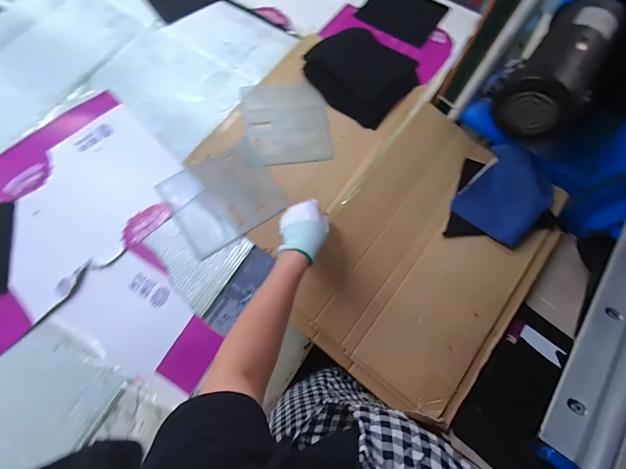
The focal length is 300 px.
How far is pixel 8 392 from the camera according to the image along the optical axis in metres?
0.51

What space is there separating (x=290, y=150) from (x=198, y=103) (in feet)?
0.86

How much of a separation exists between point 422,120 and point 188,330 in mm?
668

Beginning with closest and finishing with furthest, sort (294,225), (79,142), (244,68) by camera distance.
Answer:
(294,225) → (79,142) → (244,68)

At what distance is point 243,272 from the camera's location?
60.1cm

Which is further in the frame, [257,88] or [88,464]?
[257,88]

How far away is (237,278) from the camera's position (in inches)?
23.49

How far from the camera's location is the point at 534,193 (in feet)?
1.92

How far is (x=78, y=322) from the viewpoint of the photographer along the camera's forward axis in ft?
1.78

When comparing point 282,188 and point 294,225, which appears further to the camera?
point 282,188

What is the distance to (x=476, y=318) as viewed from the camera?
55.0 cm

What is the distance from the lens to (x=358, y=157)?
2.193ft

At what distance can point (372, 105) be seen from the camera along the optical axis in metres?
0.73

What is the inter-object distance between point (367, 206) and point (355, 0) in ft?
2.18

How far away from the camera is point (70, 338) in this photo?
53.8 centimetres

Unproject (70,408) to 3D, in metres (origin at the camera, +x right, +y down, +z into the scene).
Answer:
(-0.430, 0.309, 0.529)

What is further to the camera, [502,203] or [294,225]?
[502,203]

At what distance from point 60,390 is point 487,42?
986 millimetres

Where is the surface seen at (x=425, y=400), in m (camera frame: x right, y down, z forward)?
(0.193, 0.284, 0.510)

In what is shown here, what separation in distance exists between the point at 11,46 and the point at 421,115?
3.447 feet

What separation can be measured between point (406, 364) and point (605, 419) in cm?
25.6

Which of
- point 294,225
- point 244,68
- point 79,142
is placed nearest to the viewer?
point 294,225

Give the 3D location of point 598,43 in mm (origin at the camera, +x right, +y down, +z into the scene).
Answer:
(640, -427, 668)
